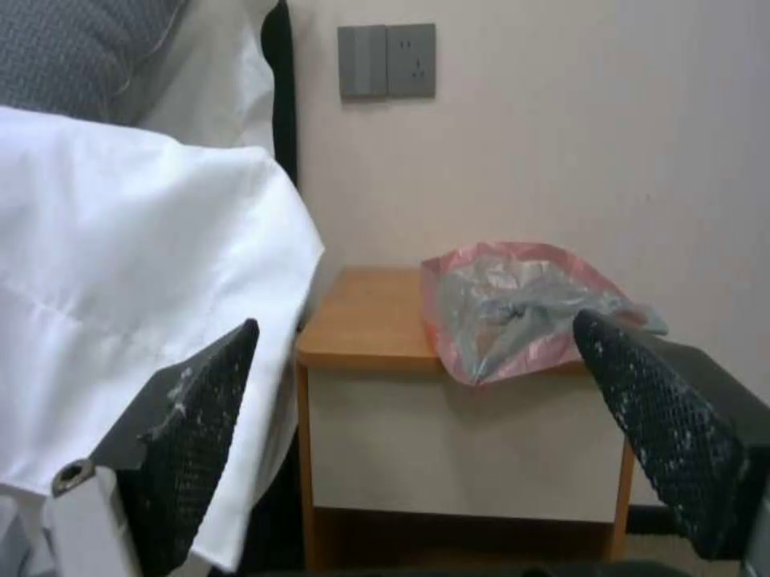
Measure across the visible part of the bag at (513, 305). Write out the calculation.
Actual size ≈ 24.0 cm
Edge pixels: (429, 330), (607, 279)
Size in pixels = √((607 − 429)² + (330 − 279)²) = 185 px
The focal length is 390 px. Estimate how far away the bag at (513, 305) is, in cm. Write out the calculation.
Depth = focal length × actual size / size in pixels = 390 × 24.0 / 185 = 50.6 cm
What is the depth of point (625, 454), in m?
0.455
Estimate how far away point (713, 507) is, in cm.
7.3
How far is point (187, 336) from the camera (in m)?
0.162
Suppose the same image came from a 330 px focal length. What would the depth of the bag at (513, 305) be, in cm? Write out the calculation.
Depth = focal length × actual size / size in pixels = 330 × 24.0 / 185 = 42.8 cm
